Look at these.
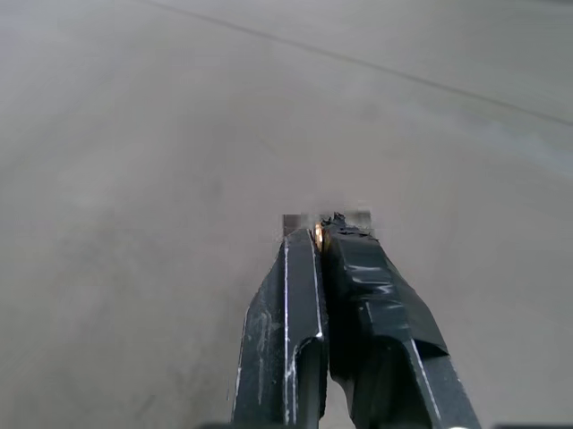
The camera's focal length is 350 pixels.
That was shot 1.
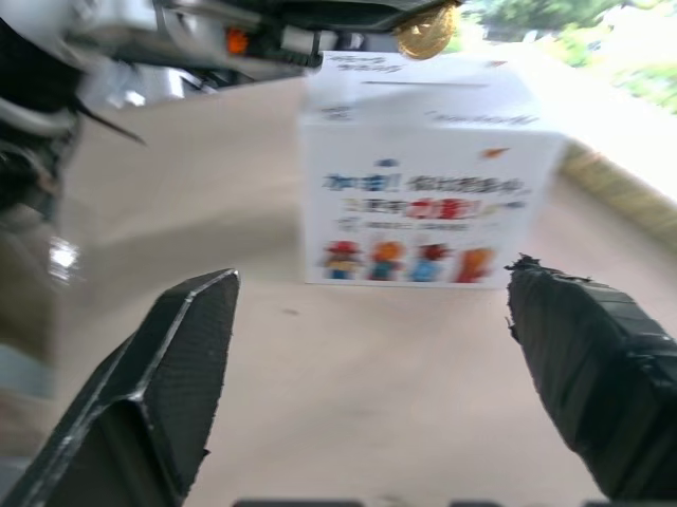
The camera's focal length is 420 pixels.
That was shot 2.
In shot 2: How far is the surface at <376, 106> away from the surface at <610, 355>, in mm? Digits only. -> 246
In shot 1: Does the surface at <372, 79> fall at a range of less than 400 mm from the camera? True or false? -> True.
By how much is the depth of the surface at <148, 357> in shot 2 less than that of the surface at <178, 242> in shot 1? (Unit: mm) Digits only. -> 74
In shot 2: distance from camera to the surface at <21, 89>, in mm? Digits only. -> 253
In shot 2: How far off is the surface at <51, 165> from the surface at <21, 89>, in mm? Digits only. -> 59
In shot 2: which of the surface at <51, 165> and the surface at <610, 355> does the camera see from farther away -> surface at <51, 165>
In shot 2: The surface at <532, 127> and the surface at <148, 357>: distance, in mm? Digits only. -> 273
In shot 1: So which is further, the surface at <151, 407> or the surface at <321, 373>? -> surface at <151, 407>
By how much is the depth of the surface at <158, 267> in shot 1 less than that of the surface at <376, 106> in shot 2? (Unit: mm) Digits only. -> 150
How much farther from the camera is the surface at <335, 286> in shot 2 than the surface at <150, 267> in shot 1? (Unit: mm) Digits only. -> 210
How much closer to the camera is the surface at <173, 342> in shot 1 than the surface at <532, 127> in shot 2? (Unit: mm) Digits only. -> 147
